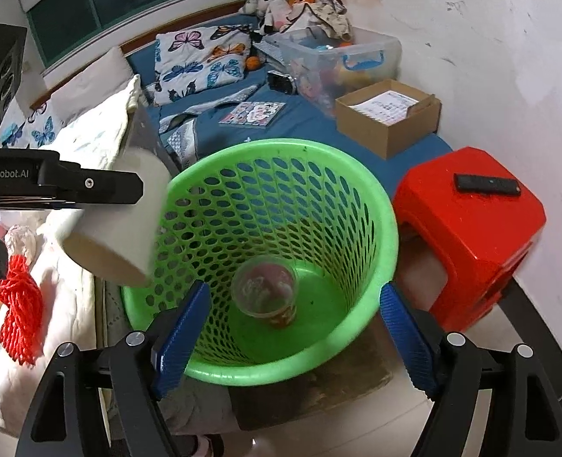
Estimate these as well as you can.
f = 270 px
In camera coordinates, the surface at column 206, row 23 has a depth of 127.2 cm.
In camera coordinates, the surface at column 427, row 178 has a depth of 46.5 cm.
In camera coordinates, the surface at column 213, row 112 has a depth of 100.9 cm.
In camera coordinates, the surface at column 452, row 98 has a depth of 57.6 cm.
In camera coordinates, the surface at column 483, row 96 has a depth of 46.9 cm.
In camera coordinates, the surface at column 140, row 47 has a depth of 126.3 cm.
